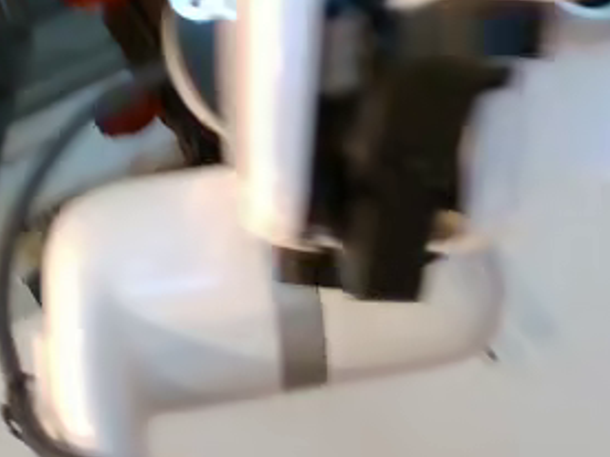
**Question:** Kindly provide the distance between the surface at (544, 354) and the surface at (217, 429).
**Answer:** about 0.41m

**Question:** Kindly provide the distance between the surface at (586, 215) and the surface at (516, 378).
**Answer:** about 0.24m

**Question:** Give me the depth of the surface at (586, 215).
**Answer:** about 1.73m

